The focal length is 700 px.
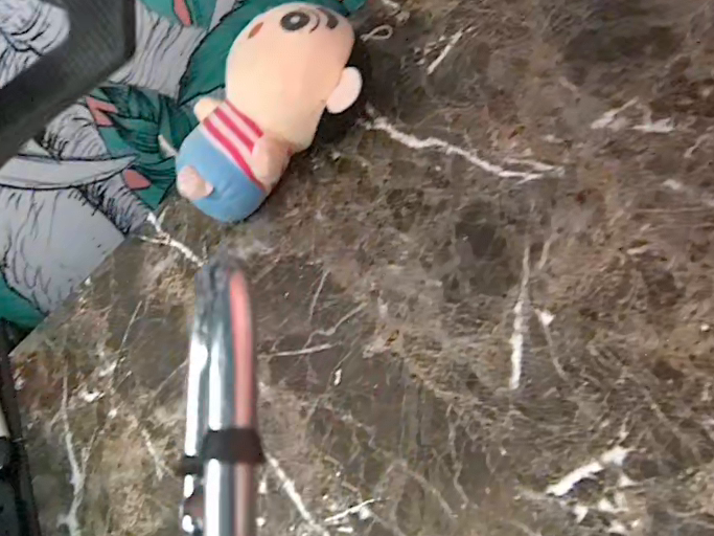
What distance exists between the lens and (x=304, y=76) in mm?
509

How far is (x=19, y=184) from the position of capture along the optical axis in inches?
24.54

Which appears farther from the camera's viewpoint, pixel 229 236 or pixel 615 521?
pixel 229 236

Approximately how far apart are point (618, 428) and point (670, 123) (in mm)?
174

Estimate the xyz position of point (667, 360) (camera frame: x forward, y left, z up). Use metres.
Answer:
(0.370, -0.141, -0.042)

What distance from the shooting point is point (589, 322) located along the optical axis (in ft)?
1.301

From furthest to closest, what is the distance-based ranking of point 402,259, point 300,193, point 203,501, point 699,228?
point 300,193 > point 402,259 > point 699,228 > point 203,501

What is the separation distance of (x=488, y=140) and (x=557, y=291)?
0.406ft

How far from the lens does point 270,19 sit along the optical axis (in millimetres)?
526

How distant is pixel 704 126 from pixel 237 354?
0.405 metres

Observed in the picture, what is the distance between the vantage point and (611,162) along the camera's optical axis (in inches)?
17.46

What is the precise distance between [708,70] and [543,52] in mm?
103

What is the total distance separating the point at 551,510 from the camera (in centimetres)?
35.4

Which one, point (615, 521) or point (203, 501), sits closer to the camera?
point (203, 501)

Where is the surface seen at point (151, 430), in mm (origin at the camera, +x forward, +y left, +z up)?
(497, 154, -113)

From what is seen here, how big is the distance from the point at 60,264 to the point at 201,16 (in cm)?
27.4

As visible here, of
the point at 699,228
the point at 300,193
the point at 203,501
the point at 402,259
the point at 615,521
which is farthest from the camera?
the point at 300,193

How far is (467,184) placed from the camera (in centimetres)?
48.4

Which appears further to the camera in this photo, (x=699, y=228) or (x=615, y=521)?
(x=699, y=228)

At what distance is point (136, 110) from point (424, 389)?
1.301 feet

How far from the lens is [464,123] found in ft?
1.688

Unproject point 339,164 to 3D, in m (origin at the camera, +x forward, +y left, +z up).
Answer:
(0.551, 0.019, 0.073)

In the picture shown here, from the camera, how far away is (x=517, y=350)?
40.6cm
